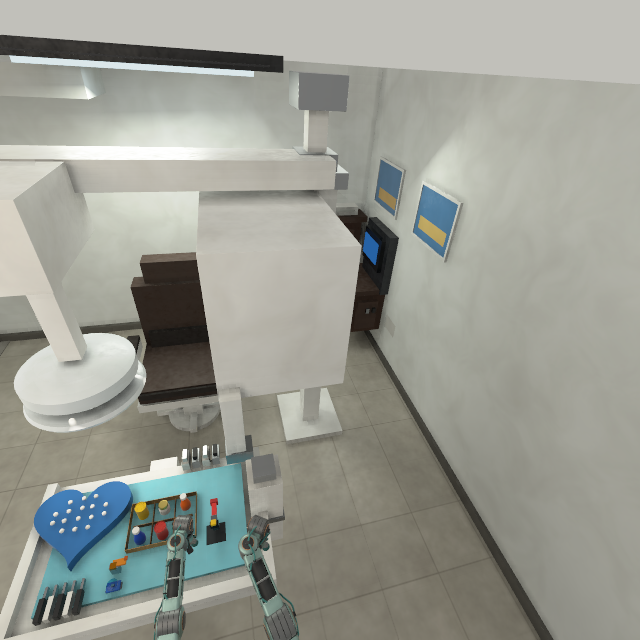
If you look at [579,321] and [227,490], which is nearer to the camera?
[579,321]

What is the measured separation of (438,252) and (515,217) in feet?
2.808

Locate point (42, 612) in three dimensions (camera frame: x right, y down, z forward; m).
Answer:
(-1.236, 1.302, 1.595)

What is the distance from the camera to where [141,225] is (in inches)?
159.62

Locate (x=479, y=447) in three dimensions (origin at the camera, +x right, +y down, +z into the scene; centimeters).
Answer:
(125.7, 100.5, 282.4)

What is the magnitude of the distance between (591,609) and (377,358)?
2.890m

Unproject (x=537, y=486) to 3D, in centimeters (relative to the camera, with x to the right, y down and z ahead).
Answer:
(139.3, 106.6, 229.4)

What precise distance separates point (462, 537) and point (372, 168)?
12.570ft

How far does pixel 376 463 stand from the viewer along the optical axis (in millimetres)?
3337

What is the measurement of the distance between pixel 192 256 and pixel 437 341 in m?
2.320

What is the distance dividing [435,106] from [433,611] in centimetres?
377.8

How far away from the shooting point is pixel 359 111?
12.914 feet

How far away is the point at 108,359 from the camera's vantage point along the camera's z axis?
177.5 cm

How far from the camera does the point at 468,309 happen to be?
2.788 meters

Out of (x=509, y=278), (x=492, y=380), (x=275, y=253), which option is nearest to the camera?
(x=275, y=253)

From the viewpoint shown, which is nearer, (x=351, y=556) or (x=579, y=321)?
(x=579, y=321)

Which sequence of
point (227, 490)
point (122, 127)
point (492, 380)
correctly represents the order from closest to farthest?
point (227, 490), point (492, 380), point (122, 127)

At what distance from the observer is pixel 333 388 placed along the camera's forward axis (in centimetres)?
407.9

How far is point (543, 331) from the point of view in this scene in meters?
2.132

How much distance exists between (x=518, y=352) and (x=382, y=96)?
3060 mm

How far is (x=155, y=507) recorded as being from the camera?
2.006m

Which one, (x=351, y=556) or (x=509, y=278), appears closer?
(x=509, y=278)

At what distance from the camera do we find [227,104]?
3.596 m
